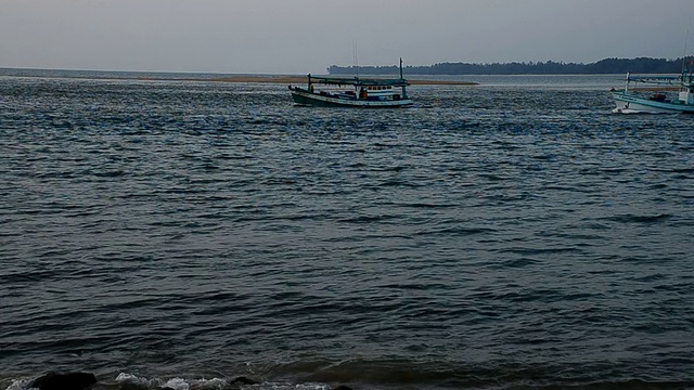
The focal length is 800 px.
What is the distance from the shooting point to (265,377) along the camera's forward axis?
9.62m

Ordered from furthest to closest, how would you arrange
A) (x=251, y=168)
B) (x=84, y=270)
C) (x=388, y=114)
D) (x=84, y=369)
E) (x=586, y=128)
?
1. (x=388, y=114)
2. (x=586, y=128)
3. (x=251, y=168)
4. (x=84, y=270)
5. (x=84, y=369)

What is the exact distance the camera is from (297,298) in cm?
1281

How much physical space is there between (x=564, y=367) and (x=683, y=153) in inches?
1212

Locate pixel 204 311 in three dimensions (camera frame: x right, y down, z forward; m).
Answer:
(-2.15, 1.75, 12.06)

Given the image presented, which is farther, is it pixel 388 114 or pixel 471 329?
pixel 388 114

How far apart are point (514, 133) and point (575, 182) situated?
23461mm

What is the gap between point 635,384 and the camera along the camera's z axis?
959 centimetres

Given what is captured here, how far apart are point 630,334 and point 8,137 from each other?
35.6 m

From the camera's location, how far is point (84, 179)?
25.6m

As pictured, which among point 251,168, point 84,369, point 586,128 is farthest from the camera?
point 586,128

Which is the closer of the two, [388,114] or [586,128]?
[586,128]

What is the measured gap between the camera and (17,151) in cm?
3347

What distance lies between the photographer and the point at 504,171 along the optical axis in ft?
97.6

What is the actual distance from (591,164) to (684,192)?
8005 millimetres

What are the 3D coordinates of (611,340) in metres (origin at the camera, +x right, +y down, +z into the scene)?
(3.65, 2.02, 11.09)

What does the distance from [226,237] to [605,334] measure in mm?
8542

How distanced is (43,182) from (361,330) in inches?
651

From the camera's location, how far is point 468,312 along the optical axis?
12.2m

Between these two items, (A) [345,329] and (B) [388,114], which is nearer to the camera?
(A) [345,329]

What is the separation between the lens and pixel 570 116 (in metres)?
69.5

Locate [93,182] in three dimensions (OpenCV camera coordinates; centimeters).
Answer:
(-789, -39, 2498)

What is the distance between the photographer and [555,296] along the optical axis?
13.1 metres
